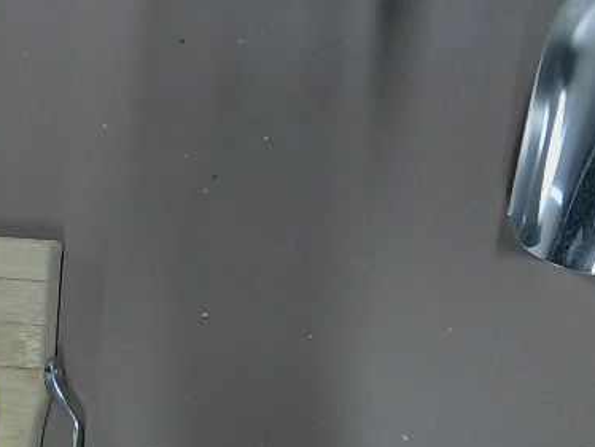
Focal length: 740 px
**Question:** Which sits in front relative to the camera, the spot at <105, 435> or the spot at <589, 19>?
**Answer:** the spot at <589, 19>

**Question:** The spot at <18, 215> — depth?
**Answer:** ~391 millimeters

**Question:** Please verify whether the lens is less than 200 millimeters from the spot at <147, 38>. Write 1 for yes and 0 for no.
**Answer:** 0

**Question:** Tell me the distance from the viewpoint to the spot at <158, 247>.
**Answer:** ~383 millimeters

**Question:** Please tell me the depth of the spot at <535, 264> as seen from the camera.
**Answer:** ~364 millimeters

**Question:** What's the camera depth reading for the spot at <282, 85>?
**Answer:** ~378 millimeters

